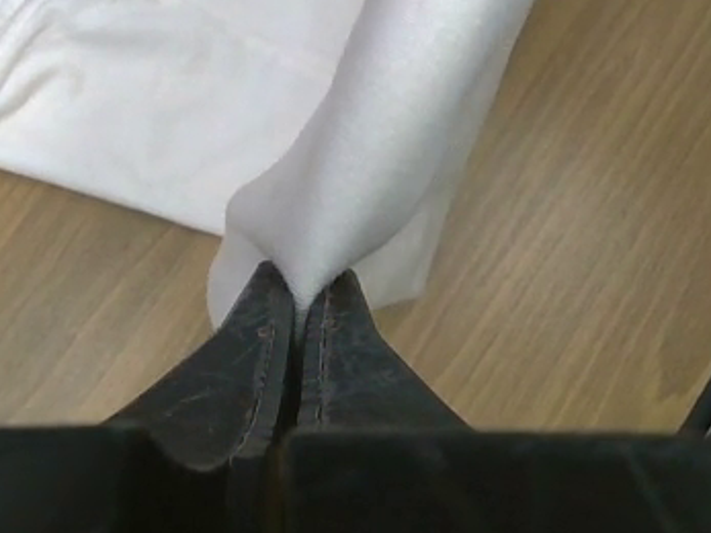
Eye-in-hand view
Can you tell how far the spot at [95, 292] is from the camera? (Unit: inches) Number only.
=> 12.9
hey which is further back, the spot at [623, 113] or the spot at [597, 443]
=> spot at [623, 113]
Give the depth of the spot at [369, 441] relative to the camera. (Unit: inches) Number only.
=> 1.4
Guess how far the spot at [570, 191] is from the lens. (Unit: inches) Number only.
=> 14.1
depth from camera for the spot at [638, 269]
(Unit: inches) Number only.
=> 14.3
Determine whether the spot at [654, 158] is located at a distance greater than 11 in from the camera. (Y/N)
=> Y
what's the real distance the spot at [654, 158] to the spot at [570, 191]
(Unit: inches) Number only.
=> 1.7
